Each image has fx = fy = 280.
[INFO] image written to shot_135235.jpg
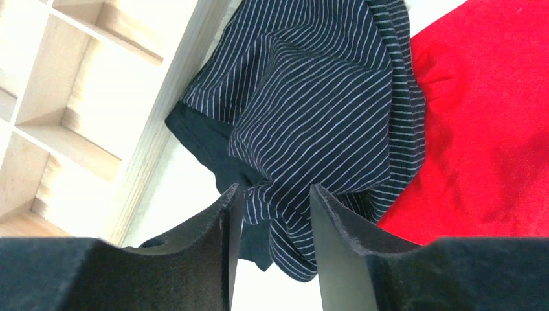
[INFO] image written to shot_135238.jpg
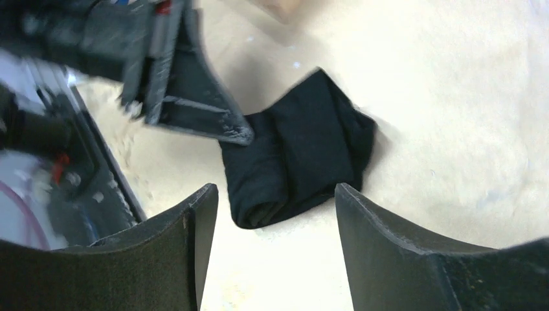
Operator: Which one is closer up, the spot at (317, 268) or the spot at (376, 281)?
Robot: the spot at (376, 281)
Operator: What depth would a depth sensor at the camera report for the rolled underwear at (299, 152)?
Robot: approximately 22.7 cm
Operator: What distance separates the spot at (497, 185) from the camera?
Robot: approximately 17.8 cm
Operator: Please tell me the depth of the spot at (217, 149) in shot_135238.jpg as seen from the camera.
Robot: approximately 28.6 cm
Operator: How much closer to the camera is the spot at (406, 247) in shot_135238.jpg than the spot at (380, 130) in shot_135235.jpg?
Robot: 11.2 cm
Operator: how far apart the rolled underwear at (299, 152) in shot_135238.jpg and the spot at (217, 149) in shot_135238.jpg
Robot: approximately 9.8 cm
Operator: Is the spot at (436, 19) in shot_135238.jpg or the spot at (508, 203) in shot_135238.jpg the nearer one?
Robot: the spot at (508, 203) in shot_135238.jpg
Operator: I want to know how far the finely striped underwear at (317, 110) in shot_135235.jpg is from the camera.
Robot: approximately 18.5 cm
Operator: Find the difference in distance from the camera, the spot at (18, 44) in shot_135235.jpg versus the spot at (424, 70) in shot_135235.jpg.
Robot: approximately 6.2 cm
